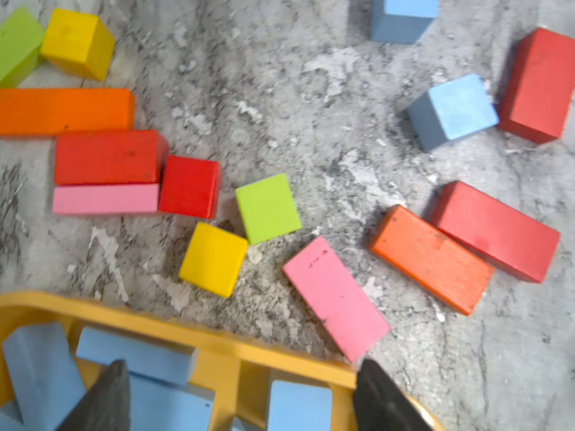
[INFO] L/R offset from the fingertips to the red block @ 499,233: 14.4 cm right
[INFO] remaining stroke from the fingertips to the red block @ 499,233: 10.4 cm
[INFO] camera-to-long blue block @ 152,360 distance: 18.8 cm
